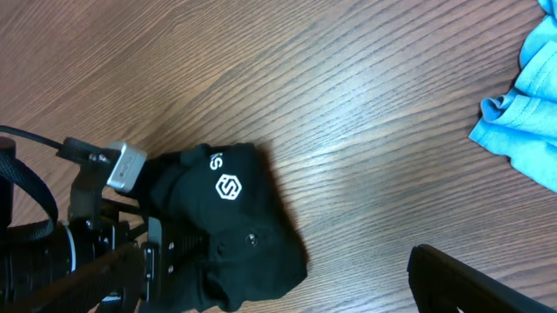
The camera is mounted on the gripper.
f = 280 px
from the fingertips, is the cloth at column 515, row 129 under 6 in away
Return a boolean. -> false
